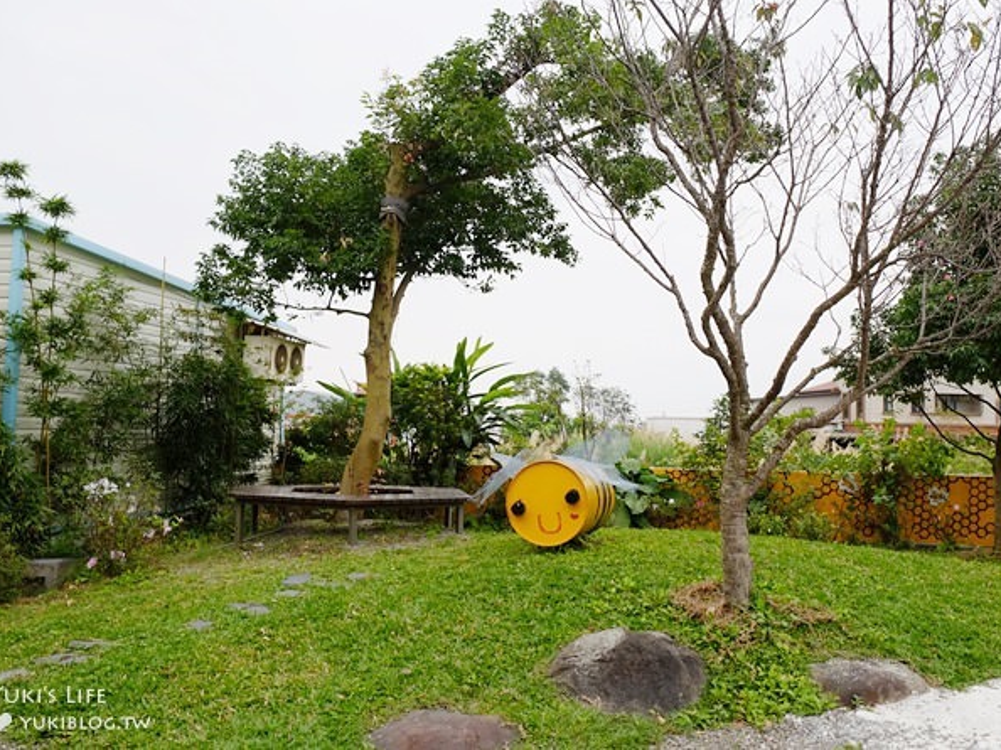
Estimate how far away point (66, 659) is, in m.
4.270
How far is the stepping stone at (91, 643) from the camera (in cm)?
451.8
